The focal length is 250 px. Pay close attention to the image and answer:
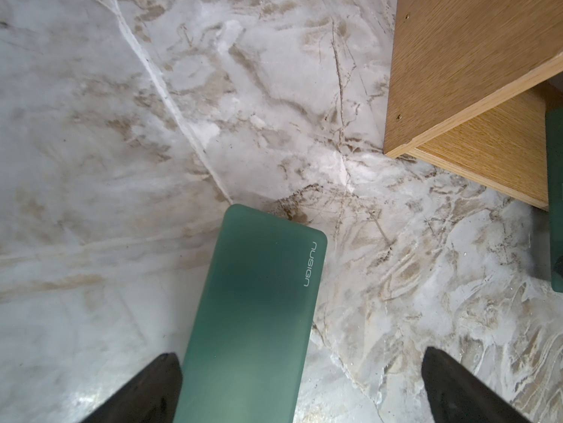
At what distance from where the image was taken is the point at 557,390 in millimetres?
248

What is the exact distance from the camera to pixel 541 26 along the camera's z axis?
0.118 meters

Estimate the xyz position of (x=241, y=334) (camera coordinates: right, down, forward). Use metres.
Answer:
(-0.021, 0.062, 0.136)

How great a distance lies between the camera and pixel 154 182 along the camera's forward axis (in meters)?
0.165

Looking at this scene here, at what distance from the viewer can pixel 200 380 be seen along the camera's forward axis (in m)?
0.128

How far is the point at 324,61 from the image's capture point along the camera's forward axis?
21.6cm

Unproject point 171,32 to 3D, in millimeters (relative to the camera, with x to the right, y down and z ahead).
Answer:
(-73, -112, 182)

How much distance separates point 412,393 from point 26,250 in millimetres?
274

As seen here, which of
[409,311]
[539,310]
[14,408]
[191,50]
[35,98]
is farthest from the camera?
[539,310]

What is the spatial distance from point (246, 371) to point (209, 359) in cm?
2.1

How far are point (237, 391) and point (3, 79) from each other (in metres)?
0.200

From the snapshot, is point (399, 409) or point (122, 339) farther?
point (399, 409)

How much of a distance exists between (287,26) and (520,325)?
1.164 feet

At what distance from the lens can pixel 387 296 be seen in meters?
0.201

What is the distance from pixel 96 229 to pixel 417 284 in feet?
0.777

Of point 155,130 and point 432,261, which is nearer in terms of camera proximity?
point 155,130

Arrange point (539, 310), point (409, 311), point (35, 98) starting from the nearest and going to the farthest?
point (35, 98) < point (409, 311) < point (539, 310)

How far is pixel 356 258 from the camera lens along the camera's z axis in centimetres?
19.7

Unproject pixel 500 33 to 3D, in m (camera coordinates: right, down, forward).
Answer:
(0.126, -0.095, 0.138)

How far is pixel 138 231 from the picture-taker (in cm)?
15.8

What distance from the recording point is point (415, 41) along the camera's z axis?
211mm

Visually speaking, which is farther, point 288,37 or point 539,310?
point 539,310

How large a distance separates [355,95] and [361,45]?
49 millimetres
